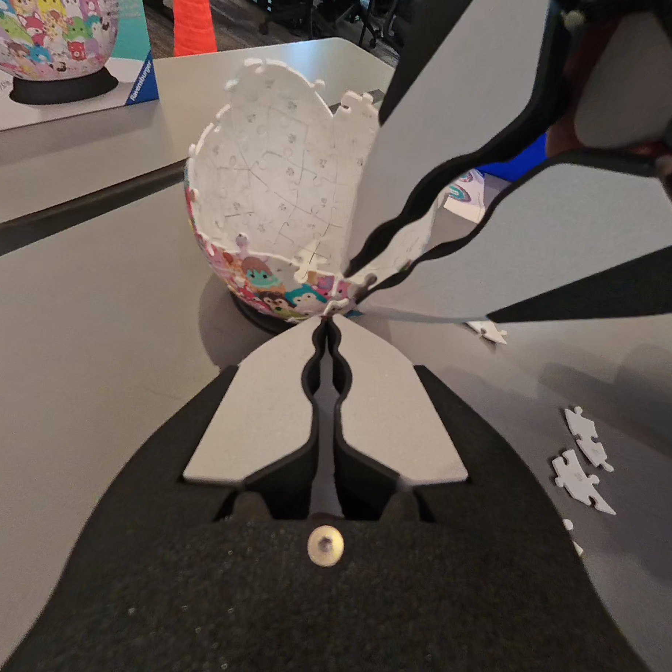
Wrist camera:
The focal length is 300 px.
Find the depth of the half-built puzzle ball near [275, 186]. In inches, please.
about 7.7 in
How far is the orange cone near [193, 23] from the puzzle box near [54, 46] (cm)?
about 165.2 cm
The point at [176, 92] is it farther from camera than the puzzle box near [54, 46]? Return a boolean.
true
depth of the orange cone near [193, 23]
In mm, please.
about 1311 mm
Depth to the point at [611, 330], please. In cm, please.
about 30.6 cm
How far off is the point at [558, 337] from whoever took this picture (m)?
about 0.276 m
